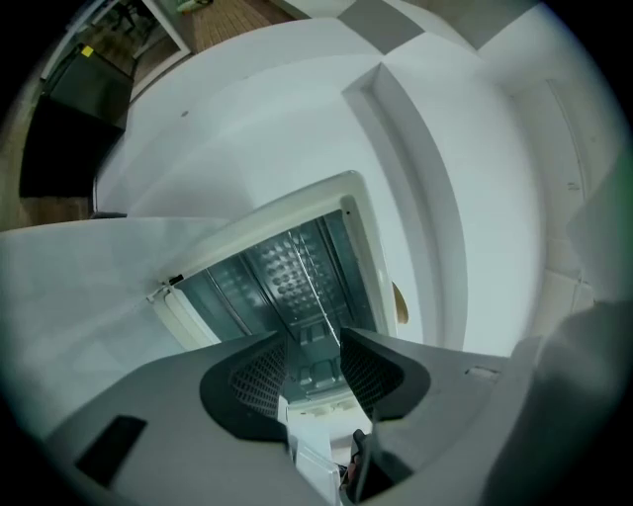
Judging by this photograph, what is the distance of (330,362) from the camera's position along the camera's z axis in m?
0.29

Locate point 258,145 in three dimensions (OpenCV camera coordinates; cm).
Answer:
(-21.8, -40.0, 46.3)

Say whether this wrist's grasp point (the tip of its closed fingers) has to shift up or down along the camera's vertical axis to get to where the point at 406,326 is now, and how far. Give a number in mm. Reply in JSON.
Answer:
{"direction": "down", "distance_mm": 302}

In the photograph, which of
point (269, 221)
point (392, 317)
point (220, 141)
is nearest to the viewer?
point (269, 221)

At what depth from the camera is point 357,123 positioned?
479 mm

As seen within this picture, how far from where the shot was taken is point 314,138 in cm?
47.7

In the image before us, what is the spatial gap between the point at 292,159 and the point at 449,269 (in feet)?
2.59

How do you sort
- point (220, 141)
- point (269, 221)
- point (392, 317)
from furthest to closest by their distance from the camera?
point (220, 141) → point (392, 317) → point (269, 221)

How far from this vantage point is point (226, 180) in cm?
47.0

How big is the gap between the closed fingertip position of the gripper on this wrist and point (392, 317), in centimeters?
10.3

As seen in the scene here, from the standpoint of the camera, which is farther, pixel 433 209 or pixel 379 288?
pixel 433 209

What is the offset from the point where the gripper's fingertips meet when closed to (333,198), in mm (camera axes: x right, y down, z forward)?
(6, -102, 15)

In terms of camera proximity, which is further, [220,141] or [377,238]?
[220,141]

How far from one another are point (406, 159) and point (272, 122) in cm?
56.1

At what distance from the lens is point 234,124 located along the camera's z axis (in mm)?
437

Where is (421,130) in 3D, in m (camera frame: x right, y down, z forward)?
(0.389, -0.459, 0.396)

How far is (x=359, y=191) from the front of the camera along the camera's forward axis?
12.2cm

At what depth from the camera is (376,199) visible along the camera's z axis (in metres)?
0.53

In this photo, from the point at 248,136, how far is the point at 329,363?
2.516 feet

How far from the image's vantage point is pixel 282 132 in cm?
46.4

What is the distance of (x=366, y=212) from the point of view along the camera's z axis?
0.13 meters

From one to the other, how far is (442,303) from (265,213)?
0.90 m

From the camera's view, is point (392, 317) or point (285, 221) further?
point (392, 317)

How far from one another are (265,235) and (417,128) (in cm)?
68.4

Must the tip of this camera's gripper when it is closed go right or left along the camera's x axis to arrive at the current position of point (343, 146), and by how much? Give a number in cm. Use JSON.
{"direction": "right", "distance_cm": 9.1}

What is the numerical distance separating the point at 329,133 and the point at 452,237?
2.060 ft

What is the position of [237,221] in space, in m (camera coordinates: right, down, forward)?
(-0.073, -0.029, 0.125)
